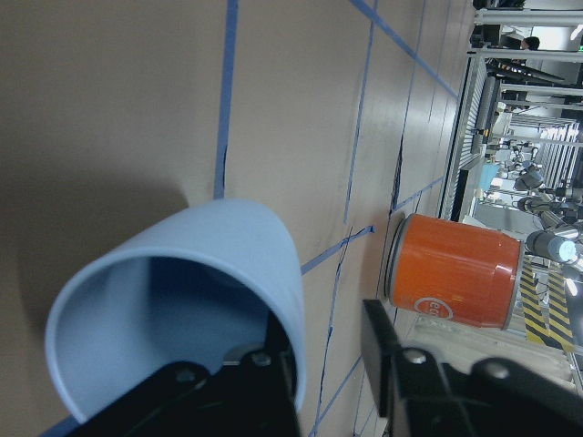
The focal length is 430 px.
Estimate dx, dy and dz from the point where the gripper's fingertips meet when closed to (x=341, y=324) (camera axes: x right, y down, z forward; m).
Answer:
(0.043, 0.099, 0.387)

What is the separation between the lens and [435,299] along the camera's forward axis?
725 mm

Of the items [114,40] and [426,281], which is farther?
[426,281]

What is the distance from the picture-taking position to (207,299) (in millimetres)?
217

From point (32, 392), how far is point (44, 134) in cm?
9.8

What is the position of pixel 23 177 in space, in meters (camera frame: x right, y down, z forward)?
(-0.092, -0.013, 0.142)

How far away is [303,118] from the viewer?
1.068 feet

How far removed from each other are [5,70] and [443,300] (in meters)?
0.703

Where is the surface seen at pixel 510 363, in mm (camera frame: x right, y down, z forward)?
(52, 36, 105)

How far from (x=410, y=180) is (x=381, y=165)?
0.245m

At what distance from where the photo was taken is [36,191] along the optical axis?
0.147 metres

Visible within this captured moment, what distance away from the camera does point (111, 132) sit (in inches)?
6.69

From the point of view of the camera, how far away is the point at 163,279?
8.03 inches

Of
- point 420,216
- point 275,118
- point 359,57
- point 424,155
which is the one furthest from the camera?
point 424,155

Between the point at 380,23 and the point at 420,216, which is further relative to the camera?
the point at 420,216

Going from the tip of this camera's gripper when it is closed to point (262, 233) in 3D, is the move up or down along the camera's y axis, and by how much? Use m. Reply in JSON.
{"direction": "up", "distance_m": 0.032}

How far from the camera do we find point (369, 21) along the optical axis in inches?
16.25

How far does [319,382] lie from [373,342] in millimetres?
411

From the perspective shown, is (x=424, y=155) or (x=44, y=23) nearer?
(x=44, y=23)

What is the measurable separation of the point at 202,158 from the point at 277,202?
98 mm

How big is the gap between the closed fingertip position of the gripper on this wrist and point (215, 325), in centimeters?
7.0

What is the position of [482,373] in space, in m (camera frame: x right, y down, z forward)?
(0.045, 0.038, 0.104)

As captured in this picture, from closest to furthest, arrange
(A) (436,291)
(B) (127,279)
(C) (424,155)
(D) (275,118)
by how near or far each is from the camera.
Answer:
(B) (127,279), (D) (275,118), (A) (436,291), (C) (424,155)

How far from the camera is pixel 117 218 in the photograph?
182 millimetres

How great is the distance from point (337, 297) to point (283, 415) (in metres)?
0.432

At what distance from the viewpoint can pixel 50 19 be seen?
0.139 m

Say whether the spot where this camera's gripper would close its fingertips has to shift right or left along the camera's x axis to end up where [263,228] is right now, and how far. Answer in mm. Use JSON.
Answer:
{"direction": "left", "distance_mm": 26}
